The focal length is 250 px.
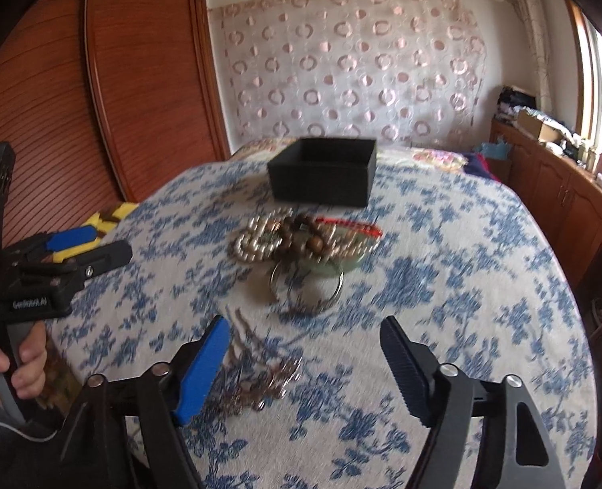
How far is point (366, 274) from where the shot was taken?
8.44 inches

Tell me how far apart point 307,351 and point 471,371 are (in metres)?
0.122

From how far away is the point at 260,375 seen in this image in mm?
152

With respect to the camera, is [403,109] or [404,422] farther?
[403,109]

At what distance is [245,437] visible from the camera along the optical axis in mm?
116

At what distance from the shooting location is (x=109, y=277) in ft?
0.830

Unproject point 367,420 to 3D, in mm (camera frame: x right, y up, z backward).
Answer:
(41, -107, -118)

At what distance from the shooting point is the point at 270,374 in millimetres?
152

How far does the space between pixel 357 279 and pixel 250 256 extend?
4.20 inches

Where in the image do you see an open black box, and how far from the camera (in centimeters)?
[322,175], 28.5 centimeters

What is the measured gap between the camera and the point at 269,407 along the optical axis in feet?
0.436

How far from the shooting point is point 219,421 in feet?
0.408

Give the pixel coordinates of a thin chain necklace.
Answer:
(261, 375)

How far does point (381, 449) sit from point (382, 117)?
221.4 cm

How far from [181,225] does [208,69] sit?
1339 millimetres

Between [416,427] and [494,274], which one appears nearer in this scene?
[416,427]

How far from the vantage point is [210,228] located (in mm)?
307

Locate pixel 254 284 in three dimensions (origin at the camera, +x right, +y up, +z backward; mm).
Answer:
(-43, -36, -220)

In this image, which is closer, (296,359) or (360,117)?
(296,359)
